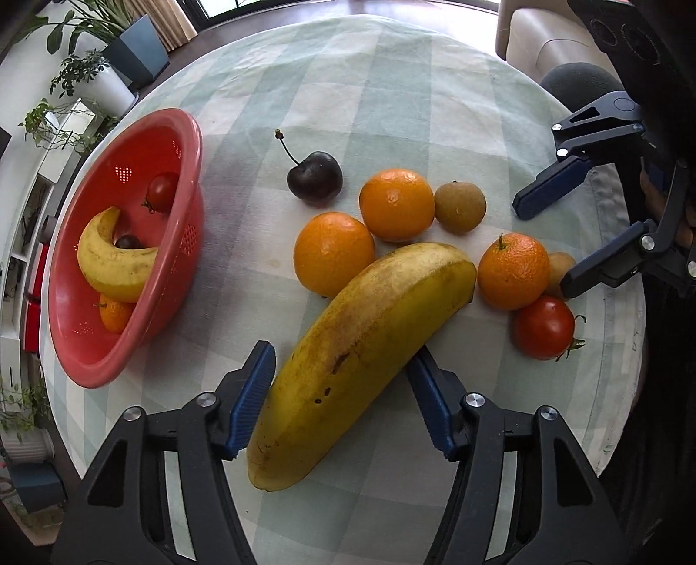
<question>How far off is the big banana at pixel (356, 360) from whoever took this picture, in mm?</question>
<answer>88 mm</answer>
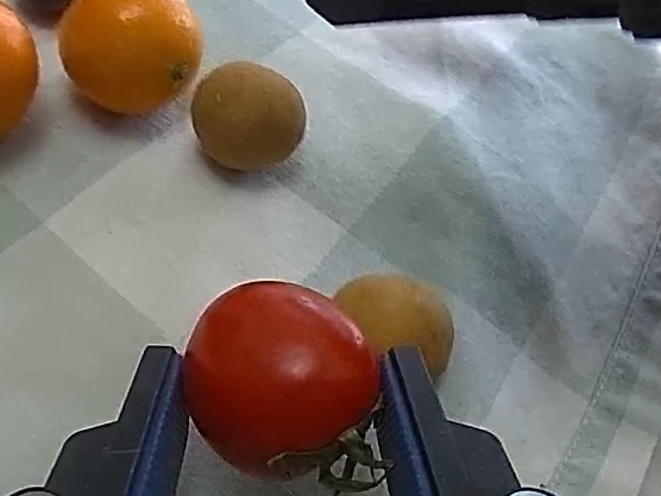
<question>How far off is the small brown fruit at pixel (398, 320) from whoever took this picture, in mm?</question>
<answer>145 mm</answer>
